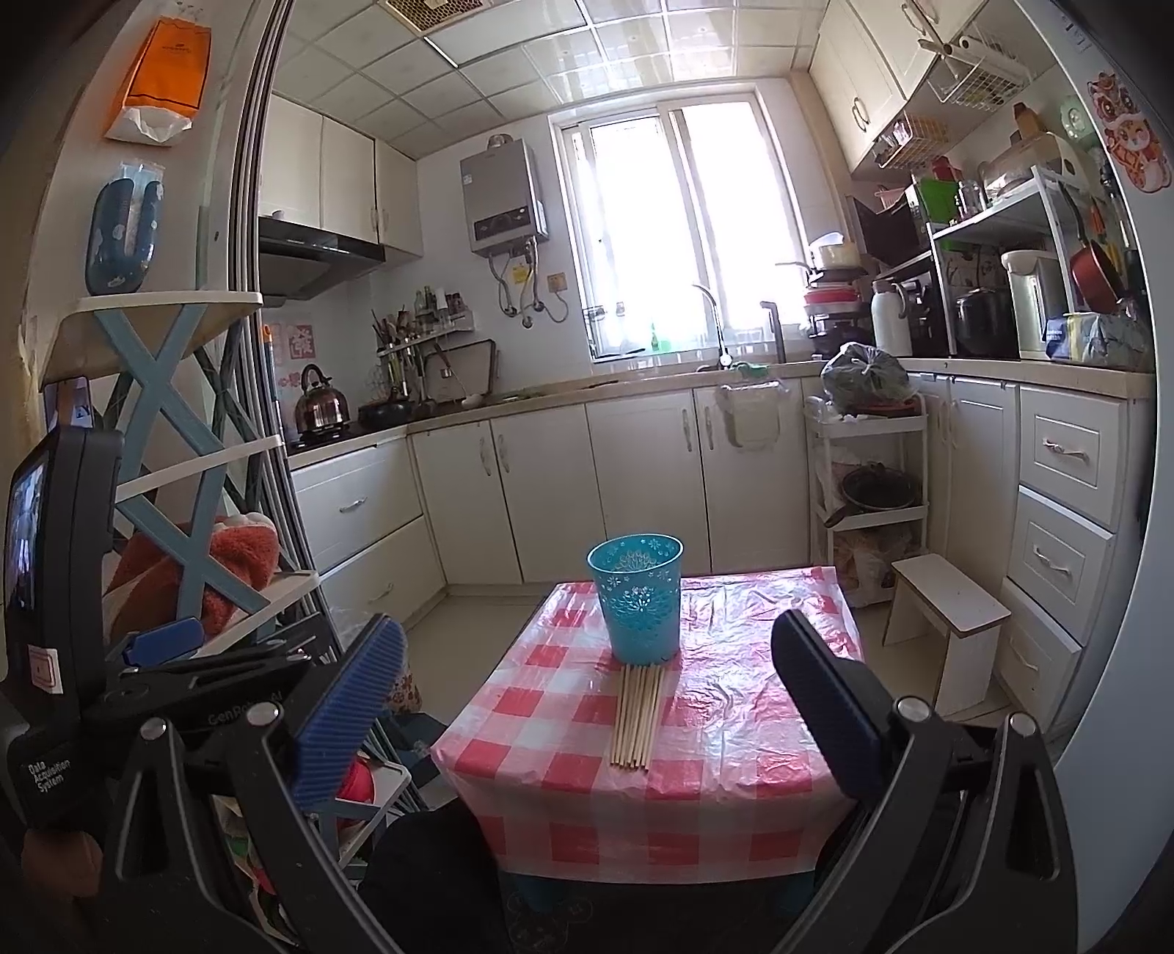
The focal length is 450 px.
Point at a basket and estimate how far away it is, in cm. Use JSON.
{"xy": [646, 630], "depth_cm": 58.8}
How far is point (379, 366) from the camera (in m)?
2.14
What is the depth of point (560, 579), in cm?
177.9
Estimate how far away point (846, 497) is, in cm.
125.4
